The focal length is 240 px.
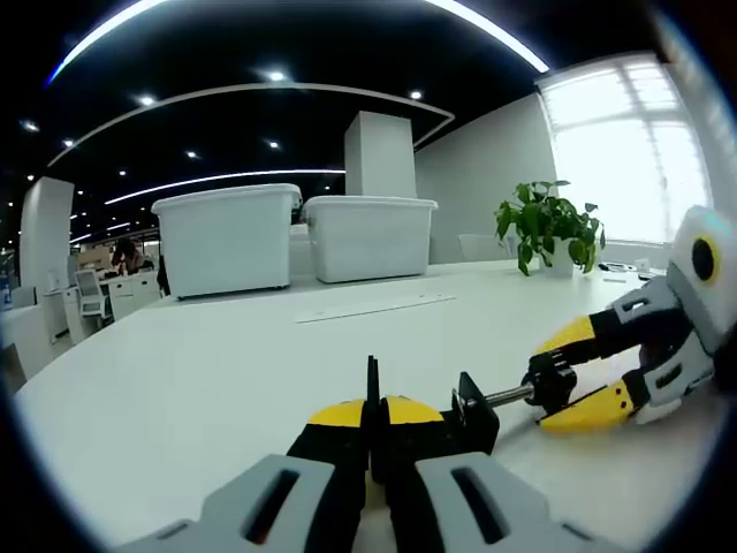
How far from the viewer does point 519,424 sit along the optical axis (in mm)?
111

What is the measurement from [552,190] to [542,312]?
234.9 cm

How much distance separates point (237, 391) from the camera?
0.525 feet

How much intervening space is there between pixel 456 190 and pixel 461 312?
10.876 ft

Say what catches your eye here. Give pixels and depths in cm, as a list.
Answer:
- white desk (230, 369): 19.5 cm
- steel screw (508, 395): 9.8 cm
- thin pale strip (374, 308): 40.9 cm
- white pillar (380, 156): 268.4 cm
- potted plant (552, 225): 57.3 cm
- black clamp fixture (471, 421): 9.0 cm

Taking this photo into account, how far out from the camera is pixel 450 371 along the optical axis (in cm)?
19.1

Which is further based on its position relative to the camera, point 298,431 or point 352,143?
point 352,143

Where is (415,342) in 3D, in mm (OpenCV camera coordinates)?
(44, 68, 260)

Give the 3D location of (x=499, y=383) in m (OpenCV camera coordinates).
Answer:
(0.098, 0.081, 0.161)

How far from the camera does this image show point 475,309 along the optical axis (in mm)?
368

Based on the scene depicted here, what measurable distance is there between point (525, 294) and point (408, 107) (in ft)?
10.969

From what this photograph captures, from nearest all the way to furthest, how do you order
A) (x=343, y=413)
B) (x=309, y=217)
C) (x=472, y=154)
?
(x=343, y=413), (x=309, y=217), (x=472, y=154)

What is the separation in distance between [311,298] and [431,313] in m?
0.256

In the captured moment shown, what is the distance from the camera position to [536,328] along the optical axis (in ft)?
0.838

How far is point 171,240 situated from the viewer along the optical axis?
45.9 centimetres

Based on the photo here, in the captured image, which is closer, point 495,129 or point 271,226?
point 271,226

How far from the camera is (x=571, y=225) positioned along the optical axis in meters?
0.538

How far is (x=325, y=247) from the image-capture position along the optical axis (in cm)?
64.5
